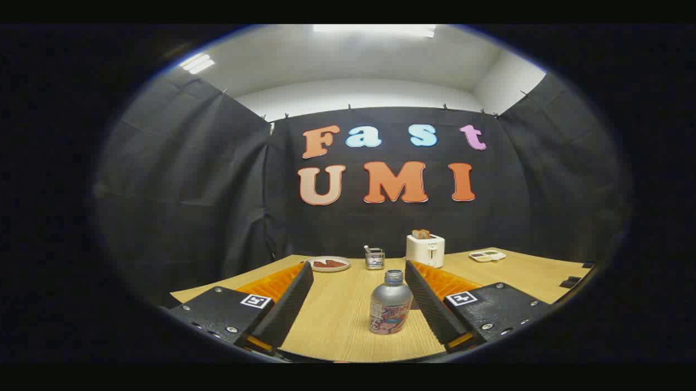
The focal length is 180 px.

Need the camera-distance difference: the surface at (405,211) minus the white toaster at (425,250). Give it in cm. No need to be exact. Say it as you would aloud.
Twenty-six centimetres.
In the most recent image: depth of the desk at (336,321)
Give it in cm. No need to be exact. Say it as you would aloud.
Twenty-nine centimetres.
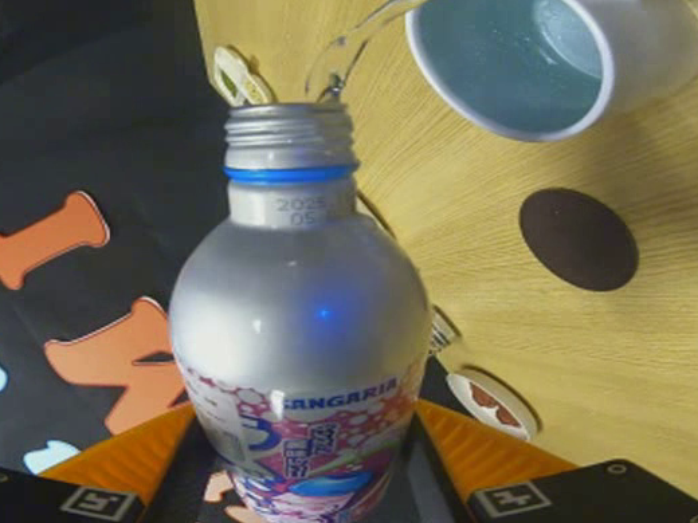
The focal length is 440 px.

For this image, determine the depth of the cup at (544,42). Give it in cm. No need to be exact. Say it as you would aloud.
Fourteen centimetres.
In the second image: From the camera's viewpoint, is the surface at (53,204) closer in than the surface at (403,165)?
No.
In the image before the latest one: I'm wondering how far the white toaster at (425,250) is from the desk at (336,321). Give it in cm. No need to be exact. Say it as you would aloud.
Forty-two centimetres.
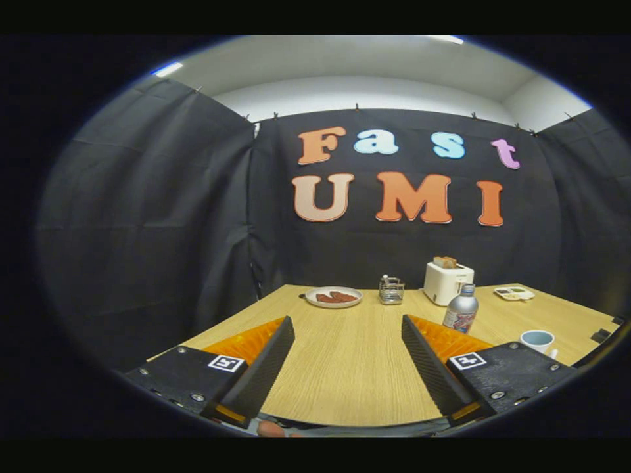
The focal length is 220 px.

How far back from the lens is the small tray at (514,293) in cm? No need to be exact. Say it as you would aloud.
Fifty-two centimetres.
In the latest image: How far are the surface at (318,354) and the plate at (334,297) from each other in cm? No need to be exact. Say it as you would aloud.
Thirty-three centimetres.
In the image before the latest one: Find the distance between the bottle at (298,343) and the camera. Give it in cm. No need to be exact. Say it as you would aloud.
Eight centimetres.
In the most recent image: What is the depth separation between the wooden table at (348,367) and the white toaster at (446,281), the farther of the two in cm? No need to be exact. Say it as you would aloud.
Twenty-three centimetres.
